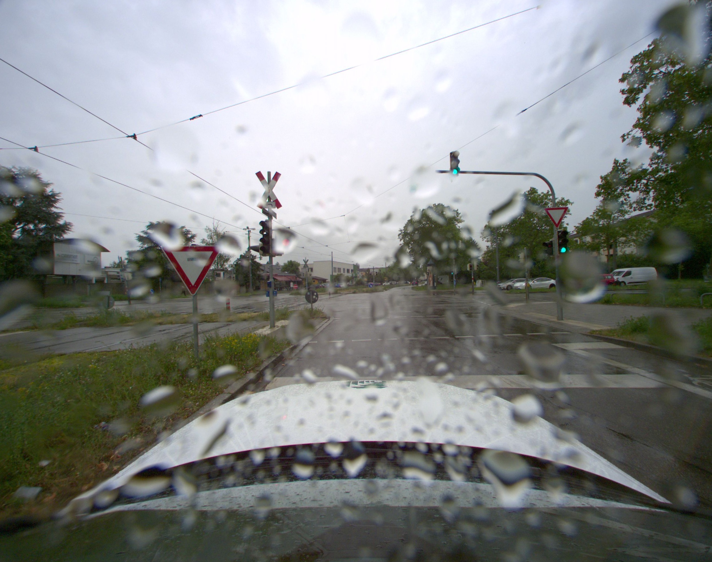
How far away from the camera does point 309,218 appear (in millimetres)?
9368

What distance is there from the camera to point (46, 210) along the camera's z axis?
3795 cm

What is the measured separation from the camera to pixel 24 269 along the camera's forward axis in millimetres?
34587

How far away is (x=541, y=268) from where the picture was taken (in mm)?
54485

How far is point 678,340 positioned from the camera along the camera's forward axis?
17.9 feet

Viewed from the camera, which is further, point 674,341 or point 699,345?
point 674,341

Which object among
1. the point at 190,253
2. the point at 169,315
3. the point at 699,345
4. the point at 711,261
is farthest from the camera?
the point at 711,261

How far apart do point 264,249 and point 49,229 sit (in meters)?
49.2

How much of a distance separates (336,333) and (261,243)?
155 inches

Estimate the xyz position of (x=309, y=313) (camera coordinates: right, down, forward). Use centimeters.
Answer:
(-221, 145, 1144)

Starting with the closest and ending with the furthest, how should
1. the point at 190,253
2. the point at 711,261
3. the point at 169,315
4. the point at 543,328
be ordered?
the point at 190,253
the point at 543,328
the point at 169,315
the point at 711,261

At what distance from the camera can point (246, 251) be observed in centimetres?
5024

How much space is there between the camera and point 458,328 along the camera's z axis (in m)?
8.21

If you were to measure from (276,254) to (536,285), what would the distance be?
3062 cm

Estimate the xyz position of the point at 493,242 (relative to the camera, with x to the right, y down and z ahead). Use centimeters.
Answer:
(2028, -558, 4080)

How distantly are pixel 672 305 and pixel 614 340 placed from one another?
7.39m

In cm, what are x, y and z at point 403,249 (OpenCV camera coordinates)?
(858, -593, 5347)

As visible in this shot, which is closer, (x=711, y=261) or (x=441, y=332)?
(x=441, y=332)

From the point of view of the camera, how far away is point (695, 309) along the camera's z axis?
30.9 feet

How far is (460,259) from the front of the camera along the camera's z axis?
171ft

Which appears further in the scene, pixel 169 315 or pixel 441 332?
pixel 169 315

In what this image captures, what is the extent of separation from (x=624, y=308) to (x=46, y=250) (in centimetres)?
6335

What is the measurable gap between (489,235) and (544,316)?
33.9 meters
